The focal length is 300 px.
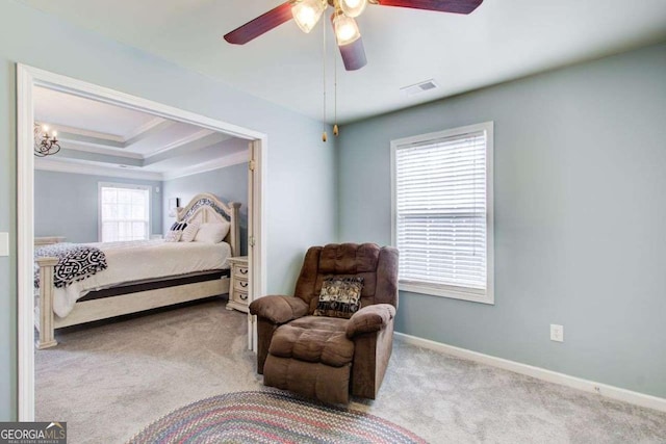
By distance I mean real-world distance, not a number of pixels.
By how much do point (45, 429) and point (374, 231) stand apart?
2.88 meters

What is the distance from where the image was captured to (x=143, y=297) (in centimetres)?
380

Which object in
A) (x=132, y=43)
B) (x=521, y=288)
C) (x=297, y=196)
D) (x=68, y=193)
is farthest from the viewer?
(x=68, y=193)

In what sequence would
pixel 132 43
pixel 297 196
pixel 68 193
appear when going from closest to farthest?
pixel 132 43 < pixel 297 196 < pixel 68 193

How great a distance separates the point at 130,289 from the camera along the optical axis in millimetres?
3707

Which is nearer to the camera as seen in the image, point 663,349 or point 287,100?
point 663,349

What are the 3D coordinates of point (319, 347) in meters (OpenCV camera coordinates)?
(-0.09, 0.83, 1.95)

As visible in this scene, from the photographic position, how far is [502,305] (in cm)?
254

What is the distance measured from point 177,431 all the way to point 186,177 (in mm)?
5815

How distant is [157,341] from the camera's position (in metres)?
3.11

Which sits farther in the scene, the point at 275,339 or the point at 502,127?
the point at 502,127

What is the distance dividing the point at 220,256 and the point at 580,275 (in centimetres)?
443

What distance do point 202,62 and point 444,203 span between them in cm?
237

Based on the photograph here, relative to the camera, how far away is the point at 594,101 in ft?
7.07

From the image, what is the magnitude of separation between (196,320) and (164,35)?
10.4 ft

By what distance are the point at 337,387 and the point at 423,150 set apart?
2.28 metres

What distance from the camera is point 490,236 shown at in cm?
259

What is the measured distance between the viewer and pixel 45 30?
5.50ft

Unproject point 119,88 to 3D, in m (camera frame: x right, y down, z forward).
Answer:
(-1.39, -0.87, 1.94)

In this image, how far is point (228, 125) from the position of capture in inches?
101

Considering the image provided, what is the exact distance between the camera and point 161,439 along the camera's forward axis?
170cm

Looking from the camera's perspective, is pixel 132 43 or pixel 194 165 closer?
pixel 132 43

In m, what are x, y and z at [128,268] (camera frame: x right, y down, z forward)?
(-2.52, 0.58, 3.66)
